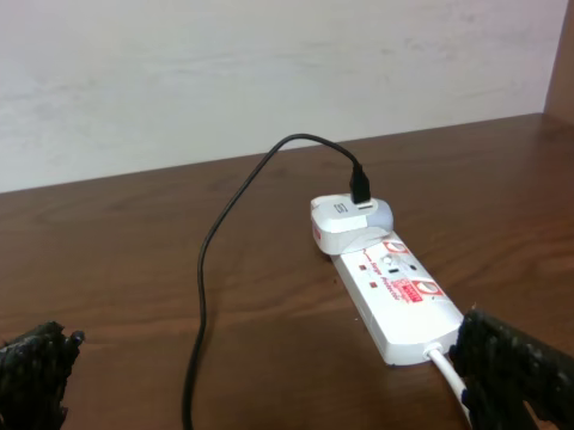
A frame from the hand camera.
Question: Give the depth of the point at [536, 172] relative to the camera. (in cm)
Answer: 51.3 cm

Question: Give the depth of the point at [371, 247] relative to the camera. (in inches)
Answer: 13.9 in

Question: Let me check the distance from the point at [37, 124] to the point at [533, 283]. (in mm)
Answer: 627 mm

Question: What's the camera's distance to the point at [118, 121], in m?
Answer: 0.551 m

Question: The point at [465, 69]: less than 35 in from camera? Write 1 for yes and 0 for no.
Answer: 1

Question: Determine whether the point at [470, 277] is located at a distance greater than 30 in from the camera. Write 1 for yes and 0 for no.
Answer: 0

